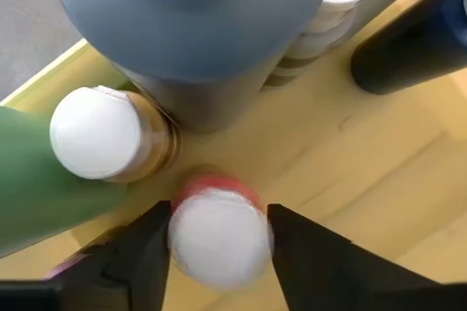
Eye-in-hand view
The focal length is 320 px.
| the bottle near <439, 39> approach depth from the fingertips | 0.026 meters |
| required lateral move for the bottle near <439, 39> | right |
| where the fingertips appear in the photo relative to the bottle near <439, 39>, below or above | below |
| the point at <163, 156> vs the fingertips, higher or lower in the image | higher |
